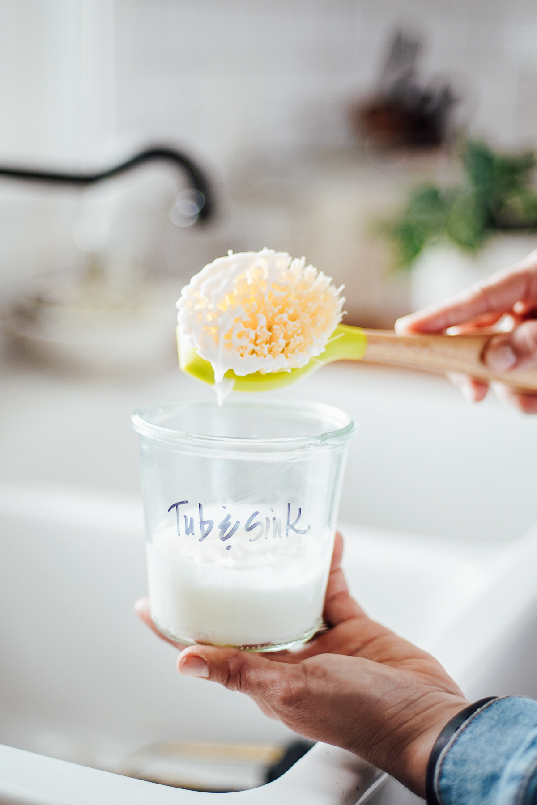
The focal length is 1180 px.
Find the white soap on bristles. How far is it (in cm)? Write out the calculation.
Position in the image: (259, 313)
Edges: (177, 318), (341, 307)
Apparent size = sqrt((341 - 177)**2 + (318 - 307)**2) = 164 px
True size ~ 7.6 cm
Depth = focal length * true size / apparent size = 1180 * 7.6 / 164 = 54.7 cm
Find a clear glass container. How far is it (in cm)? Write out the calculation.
Position in the image: (240, 516)
Edges: (233, 644), (245, 398)
Apparent size = sqrt((245 - 233)**2 + (644 - 398)**2) = 246 px
True size ~ 11.4 cm
Depth = focal length * true size / apparent size = 1180 * 11.4 / 246 = 54.7 cm
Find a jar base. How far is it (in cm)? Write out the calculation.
Position in the image: (243, 648)
Edges: (158, 629), (311, 638)
Apparent size = sqrt((311 - 158)**2 + (638 - 629)**2) = 153 px
True size ~ 7.3 cm
Depth = focal length * true size / apparent size = 1180 * 7.3 / 153 = 56.3 cm
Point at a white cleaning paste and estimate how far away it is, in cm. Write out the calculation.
Position in the image: (237, 577)
Edges: (149, 575), (326, 577)
Apparent size = sqrt((326 - 149)**2 + (577 - 575)**2) = 177 px
True size ~ 8.2 cm
Depth = focal length * true size / apparent size = 1180 * 8.2 / 177 = 54.7 cm
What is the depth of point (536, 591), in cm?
64.6
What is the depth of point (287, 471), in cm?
54.1
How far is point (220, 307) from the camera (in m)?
0.541
